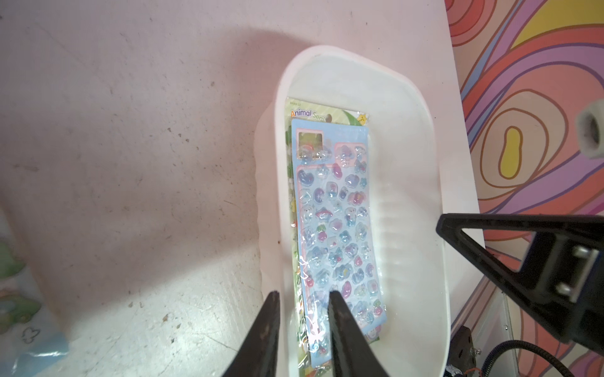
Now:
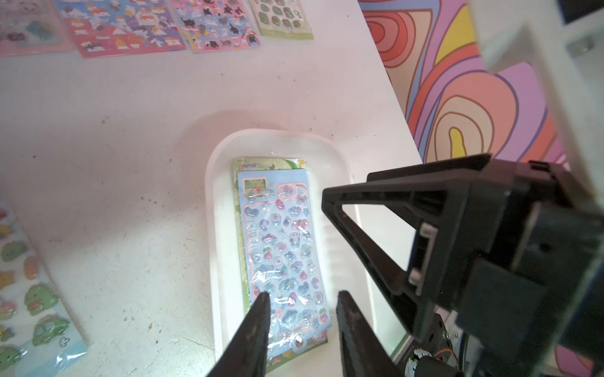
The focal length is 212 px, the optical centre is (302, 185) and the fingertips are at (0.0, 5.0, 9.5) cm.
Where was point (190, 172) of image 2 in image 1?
[237, 108]
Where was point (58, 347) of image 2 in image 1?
[20, 343]
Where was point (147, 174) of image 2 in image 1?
[179, 96]
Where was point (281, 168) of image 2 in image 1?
[339, 122]
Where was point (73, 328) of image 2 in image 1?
[47, 314]
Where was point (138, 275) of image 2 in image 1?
[155, 242]
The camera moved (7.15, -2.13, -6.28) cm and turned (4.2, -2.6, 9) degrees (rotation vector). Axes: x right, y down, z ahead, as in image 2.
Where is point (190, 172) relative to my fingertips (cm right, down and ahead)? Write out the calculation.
Match in image 1: (237, 108)
Lens distortion: small
Without the rotation = (237, 108) rotated by (-4.2, 2.6, -9) degrees = (239, 136)
Disparity in x = 239 − 190 = 49 px
Pixels from centre = 239 − 302 = -63 px
Depth = (focal length × move right − pixels from centre × move ahead) / disparity = (212 × 7.15 − (-63) × (-6.28)) / 49 = (1515.8 − 395.64) / 49 = 1120.16 / 49 = 22.9 cm
Right of the camera = (x − centre x) × depth / focal length = (190 − 302) × 22.9 / 212 = -12.1 cm
Down from the camera = (y − centre y) × depth / focal length = (172 − 185) × 22.9 / 212 = -1.4 cm
From the fingertips = (right, down, depth) − fingertips = (-12.1, -1.4, 22.9) − (0.0, 5.0, 9.5) = (-12.1, -6.4, 13.4) cm
Is that point where the fingertips would close? no
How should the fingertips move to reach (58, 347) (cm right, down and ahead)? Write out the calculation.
Match in image 1: (20, 343)
Lens distortion: small
Without the rotation = (20, 343) rotated by (-4.2, 2.6, -9) degrees = (57, 402)
Disparity in y = 402 − 347 = 55 px
Pixels from centre = 402 − 185 = 217 px
Depth = (focal length × move down − pixels from centre × move ahead) / disparity = (212 × (-2.13) − 217 × (-6.28)) / 55 = (-451.56 − (-1362.76)) / 55 = 911.2 / 55 = 16.6 cm
Right of the camera ≈ -19.2 cm
Down from the camera ≈ 12.0 cm
From the fingertips = (right, down, depth) − fingertips = (-19.2, 12.0, 16.6) − (0.0, 5.0, 9.5) = (-19.2, 7.0, 7.1) cm
Is that point where the fingertips would close? no
